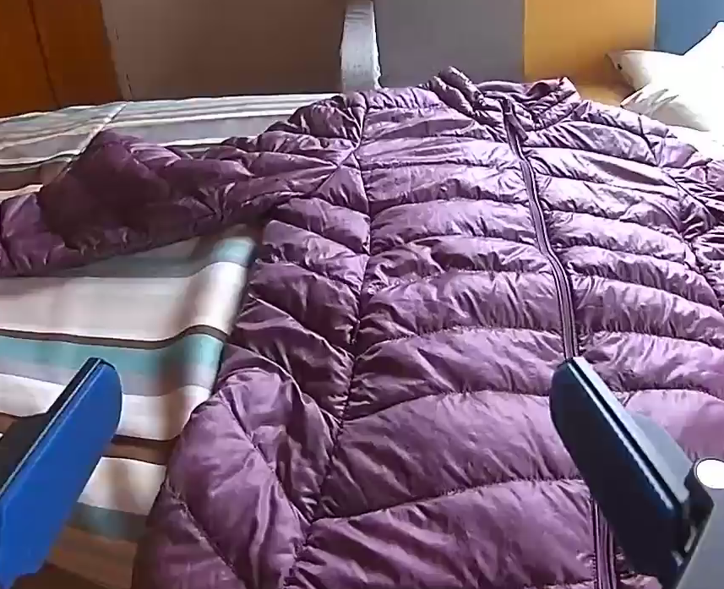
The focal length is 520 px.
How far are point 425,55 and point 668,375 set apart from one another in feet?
3.57

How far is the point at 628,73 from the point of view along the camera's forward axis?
1.07 m

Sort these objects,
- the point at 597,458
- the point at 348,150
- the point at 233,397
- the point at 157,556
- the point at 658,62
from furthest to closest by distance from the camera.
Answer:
the point at 658,62 → the point at 348,150 → the point at 233,397 → the point at 157,556 → the point at 597,458

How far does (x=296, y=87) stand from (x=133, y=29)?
0.63 metres

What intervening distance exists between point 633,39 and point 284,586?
1.40 metres

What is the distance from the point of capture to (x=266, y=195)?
42.1cm

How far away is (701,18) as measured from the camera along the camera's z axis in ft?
3.43

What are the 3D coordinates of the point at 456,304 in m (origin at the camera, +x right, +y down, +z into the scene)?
(0.060, 0.007, 0.326)

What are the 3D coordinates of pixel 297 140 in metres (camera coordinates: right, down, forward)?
(-0.062, -0.149, 0.486)

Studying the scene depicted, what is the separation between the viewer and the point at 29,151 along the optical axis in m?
0.59

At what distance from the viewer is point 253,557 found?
225 mm

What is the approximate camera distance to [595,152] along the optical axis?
1.636 ft

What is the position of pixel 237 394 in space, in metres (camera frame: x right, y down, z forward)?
(-0.071, 0.059, 0.291)

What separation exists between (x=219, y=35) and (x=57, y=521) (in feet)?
5.73

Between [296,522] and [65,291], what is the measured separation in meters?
0.30

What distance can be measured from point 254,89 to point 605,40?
3.761ft

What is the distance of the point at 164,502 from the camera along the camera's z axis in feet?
0.79

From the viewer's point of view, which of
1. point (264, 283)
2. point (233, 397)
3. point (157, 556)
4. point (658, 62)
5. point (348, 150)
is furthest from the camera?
point (658, 62)

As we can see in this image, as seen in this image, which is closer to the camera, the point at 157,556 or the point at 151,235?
the point at 157,556

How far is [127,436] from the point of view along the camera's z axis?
0.30 meters

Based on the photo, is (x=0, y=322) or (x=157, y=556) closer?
(x=157, y=556)

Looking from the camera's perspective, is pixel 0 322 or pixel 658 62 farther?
pixel 658 62

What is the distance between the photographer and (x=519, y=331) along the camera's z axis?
0.32 meters
